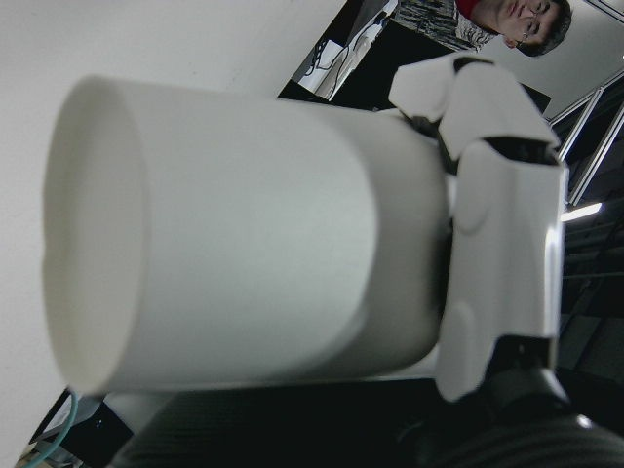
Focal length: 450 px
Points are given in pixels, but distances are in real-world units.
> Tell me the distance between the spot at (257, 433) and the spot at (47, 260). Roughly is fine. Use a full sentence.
The Euclidean distance from the spot at (257, 433) to the spot at (47, 260) measures 6 cm.
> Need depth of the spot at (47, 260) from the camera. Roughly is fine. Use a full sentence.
Seen from the camera, the spot at (47, 260) lies at a depth of 10 cm.
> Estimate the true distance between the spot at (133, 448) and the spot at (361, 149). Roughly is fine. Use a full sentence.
The distance separating the spot at (133, 448) and the spot at (361, 149) is roughly 8 cm.
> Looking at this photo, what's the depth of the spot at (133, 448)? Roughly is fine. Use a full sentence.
Looking through the camera, the spot at (133, 448) is about 9 cm away.
